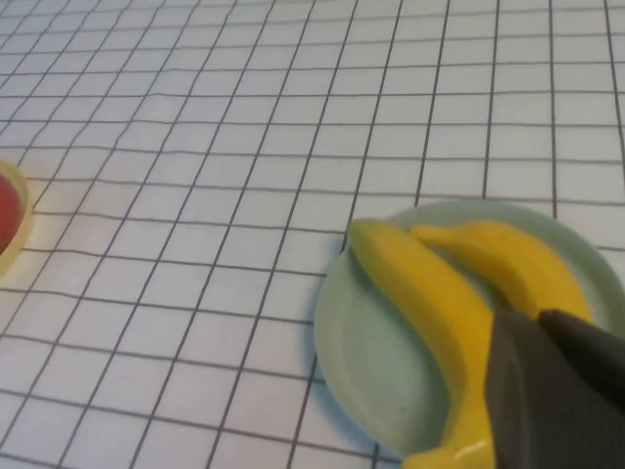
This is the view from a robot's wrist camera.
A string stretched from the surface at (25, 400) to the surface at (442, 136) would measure 373mm.
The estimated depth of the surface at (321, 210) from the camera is 467mm.
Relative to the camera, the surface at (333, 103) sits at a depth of 541mm.
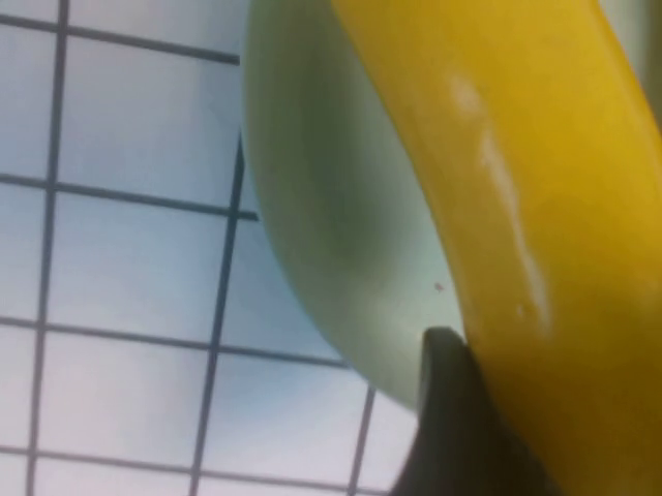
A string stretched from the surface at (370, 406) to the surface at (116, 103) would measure 115mm.
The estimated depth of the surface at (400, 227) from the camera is 178mm.
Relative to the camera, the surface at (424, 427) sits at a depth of 81mm.
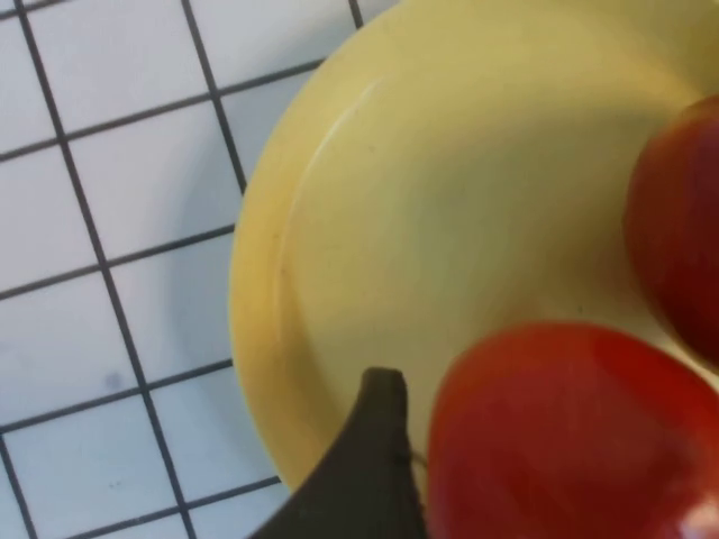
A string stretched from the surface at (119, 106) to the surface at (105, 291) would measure 57mm.
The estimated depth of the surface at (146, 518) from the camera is 216mm.
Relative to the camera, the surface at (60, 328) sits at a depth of 213mm.
